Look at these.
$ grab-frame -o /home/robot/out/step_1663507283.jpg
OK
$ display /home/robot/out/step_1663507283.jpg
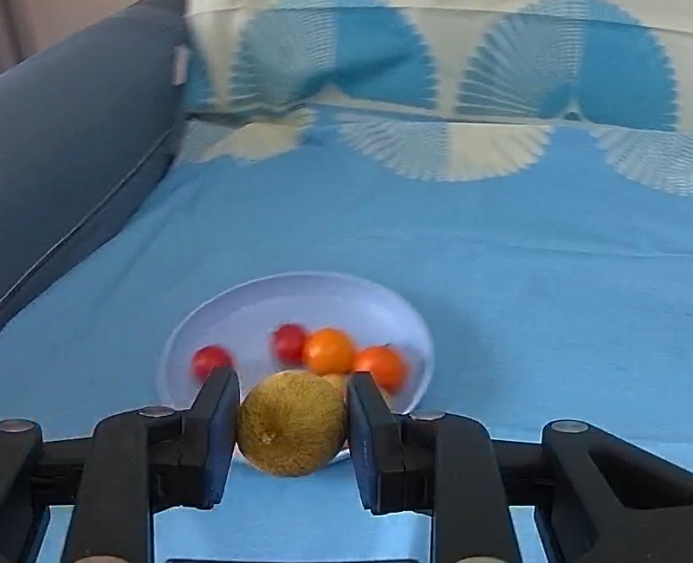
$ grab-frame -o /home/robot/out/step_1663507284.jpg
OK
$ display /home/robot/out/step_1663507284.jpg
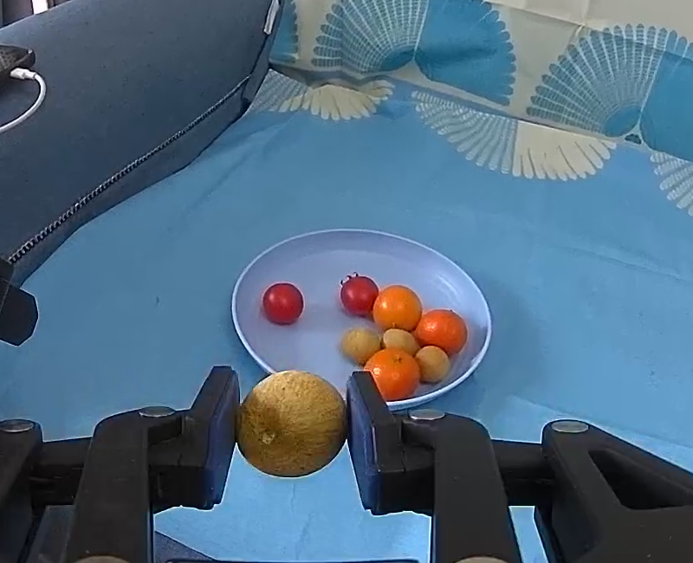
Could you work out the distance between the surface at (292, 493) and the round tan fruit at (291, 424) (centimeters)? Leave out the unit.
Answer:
27.6
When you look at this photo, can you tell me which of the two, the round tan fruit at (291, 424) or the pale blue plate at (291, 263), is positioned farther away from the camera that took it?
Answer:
pale blue plate
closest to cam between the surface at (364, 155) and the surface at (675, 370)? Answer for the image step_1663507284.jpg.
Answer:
surface at (675, 370)
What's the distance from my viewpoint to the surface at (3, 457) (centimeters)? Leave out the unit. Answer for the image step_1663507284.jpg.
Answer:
7.9
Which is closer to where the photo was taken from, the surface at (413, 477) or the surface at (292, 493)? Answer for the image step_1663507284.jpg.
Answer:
surface at (413, 477)
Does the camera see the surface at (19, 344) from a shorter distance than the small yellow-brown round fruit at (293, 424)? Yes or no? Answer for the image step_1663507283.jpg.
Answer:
no
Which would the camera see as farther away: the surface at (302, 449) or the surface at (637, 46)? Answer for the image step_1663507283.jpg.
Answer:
surface at (637, 46)
